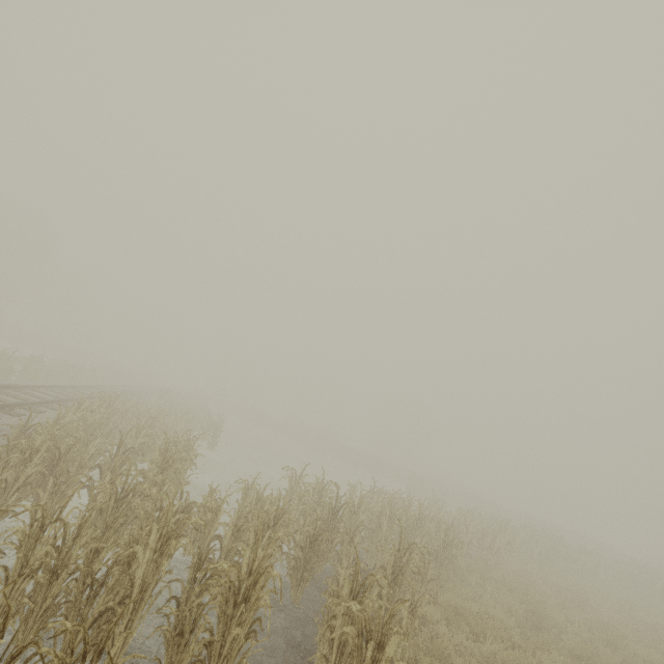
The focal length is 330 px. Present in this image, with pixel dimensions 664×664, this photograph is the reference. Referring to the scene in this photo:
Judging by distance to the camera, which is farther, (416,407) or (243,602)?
(416,407)

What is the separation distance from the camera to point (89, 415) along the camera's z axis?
1024cm

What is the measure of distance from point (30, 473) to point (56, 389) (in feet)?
42.2

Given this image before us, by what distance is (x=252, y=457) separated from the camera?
74.4 feet

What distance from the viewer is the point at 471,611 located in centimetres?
865

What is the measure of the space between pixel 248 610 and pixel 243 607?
27 cm

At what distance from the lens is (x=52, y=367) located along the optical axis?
22.3 m

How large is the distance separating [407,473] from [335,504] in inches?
1337

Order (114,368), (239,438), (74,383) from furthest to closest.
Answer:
(114,368) → (239,438) → (74,383)

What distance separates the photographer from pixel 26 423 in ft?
24.1

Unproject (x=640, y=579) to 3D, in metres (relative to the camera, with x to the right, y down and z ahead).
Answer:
(19.35, 15.51, 20.81)

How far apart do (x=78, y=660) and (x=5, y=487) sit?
346cm

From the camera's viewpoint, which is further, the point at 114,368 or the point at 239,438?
the point at 114,368

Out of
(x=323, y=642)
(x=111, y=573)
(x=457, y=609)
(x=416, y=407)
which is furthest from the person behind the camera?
(x=416, y=407)

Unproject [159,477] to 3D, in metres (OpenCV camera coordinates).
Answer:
(-3.48, 2.93, 6.68)

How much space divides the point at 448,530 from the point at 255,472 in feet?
33.3

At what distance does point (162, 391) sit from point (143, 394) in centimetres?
337

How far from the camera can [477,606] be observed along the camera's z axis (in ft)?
28.9

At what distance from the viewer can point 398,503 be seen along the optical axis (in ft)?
47.2

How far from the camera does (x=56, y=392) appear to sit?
1491 cm

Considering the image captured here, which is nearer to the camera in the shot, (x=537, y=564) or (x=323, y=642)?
(x=323, y=642)
